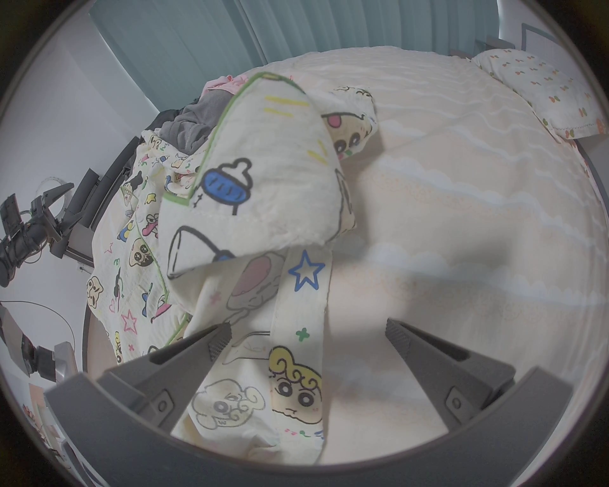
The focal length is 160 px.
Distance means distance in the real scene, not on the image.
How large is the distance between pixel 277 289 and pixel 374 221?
75 mm

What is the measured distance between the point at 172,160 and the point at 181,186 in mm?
61

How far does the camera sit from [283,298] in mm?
96

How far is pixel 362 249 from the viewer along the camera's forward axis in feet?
0.309

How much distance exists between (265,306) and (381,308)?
68 millimetres

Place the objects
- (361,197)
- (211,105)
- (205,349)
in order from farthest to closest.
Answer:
1. (211,105)
2. (361,197)
3. (205,349)

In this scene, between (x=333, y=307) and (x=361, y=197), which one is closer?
(x=333, y=307)

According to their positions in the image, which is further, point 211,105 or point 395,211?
point 211,105

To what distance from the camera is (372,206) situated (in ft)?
0.348

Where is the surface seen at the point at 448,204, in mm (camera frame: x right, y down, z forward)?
(108, -29, 96)

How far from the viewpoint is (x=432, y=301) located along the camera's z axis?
79 millimetres

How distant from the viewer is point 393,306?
0.084 meters

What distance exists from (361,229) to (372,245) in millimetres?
12

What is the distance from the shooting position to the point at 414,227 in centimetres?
9.3

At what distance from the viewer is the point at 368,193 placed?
0.111 metres

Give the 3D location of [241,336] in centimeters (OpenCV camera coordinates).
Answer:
(-4.0, 6.0, 9.3)

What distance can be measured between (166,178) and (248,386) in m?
0.289

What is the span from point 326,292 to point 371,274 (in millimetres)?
27

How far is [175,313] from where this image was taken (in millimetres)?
108

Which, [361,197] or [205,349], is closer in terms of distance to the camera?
[205,349]

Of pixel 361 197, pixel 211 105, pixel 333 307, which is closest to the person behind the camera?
pixel 333 307

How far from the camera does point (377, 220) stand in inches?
4.01

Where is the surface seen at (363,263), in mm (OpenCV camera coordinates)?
(34, 12, 92)
